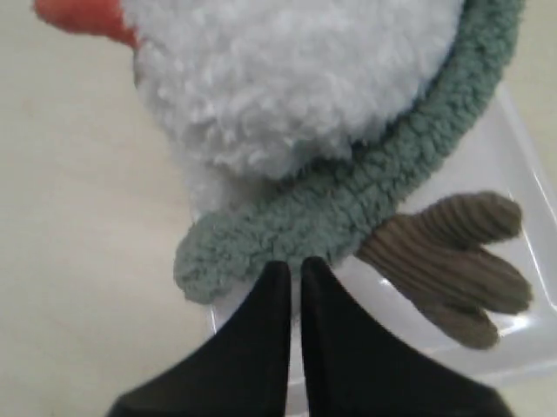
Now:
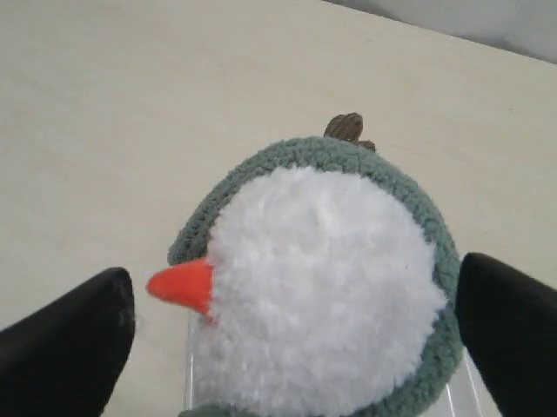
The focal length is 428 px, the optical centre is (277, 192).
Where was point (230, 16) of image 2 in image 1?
out of view
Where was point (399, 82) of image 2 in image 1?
out of view
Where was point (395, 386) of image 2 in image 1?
[426, 75]
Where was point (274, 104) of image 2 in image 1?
out of view
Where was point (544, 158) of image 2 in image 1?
out of view
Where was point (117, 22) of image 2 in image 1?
out of view
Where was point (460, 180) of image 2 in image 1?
out of view
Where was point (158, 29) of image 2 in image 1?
out of view
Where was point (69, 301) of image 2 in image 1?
on the gripper
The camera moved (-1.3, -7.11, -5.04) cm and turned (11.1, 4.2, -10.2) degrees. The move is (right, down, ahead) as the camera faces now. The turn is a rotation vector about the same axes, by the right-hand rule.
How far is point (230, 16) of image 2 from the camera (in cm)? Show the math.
In image 1: out of view, so can't triangulate
Depth by eye: about 50.7 cm
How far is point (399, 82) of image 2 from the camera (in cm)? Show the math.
In image 1: out of view, so can't triangulate
Depth by eye: about 45.1 cm
